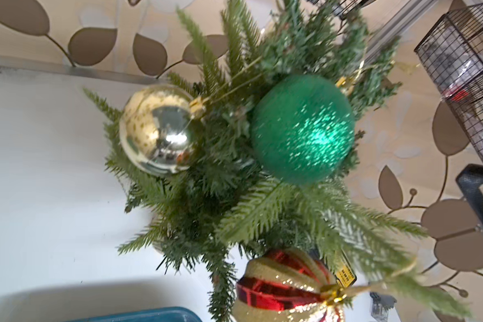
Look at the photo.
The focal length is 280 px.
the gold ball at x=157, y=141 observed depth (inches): 6.5
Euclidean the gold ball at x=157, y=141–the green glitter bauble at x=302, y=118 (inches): 3.4
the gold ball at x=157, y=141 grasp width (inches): 1.7
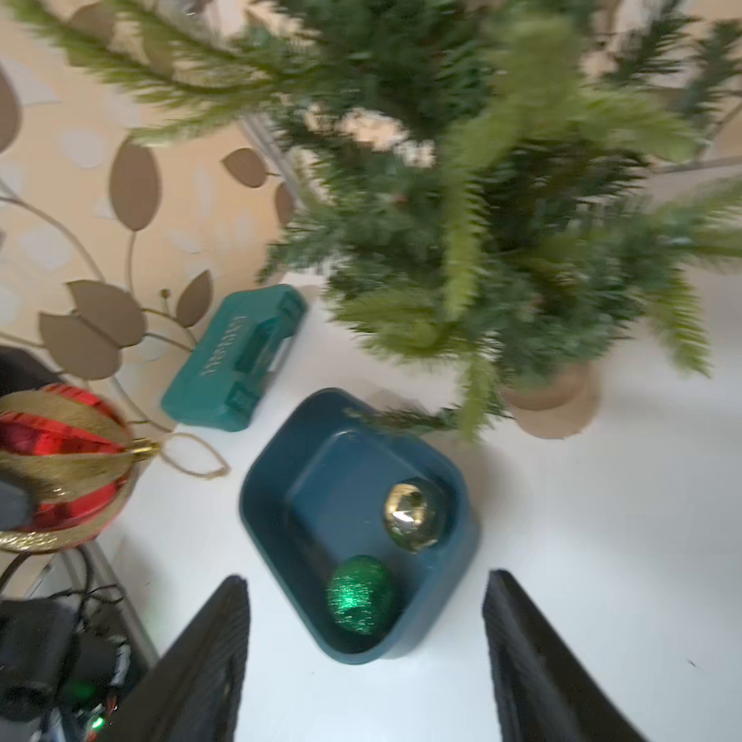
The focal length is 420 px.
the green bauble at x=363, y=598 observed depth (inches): 13.3
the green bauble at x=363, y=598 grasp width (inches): 2.3
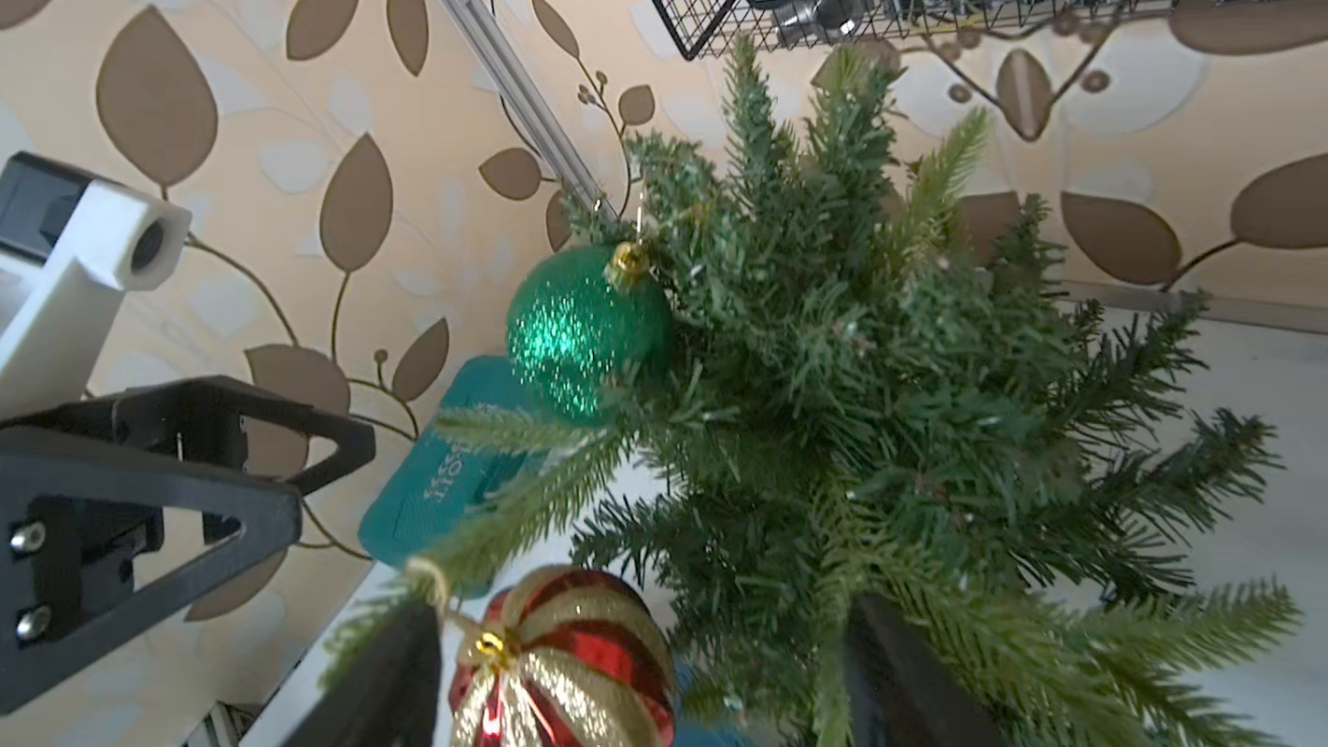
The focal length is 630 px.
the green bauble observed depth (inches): 7.5
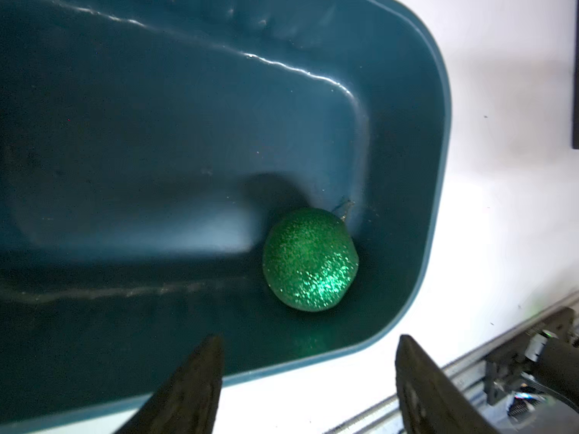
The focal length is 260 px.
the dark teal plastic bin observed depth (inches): 5.4
